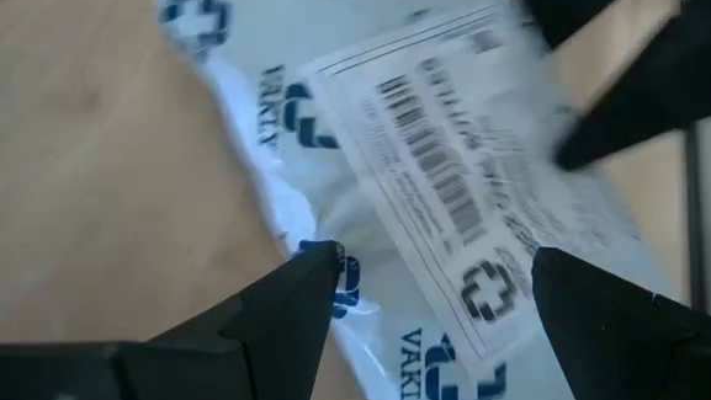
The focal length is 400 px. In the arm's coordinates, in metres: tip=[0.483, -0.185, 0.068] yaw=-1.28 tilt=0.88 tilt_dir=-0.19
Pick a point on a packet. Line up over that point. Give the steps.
Packet: at (430, 176)
Going straight down, the gripper lands at: (411, 269)
Offset right in the picture ≈ 0.004 m
Offset up in the picture ≈ 0.029 m
Picture right, in the arm's axes = (cos(yaw), sin(yaw)) = (cos(-1.28), sin(-1.28)) = (0.287, -0.958)
Picture up, in the arm's axes = (-sin(yaw), cos(yaw)) = (0.958, 0.287)
Move = offset right · picture right + offset up · picture up = 0.004 · (0.287, -0.958) + 0.029 · (0.958, 0.287) = (0.029, 0.004) m
Target = tip + move = (0.483, -0.185) + (0.029, 0.004) = (0.512, -0.181) m
Distance to move = √(0.029² + 0.004²) = 0.029 m
Already lined up (within 0.02 m)? 0.029 ≥ 0.02, so no
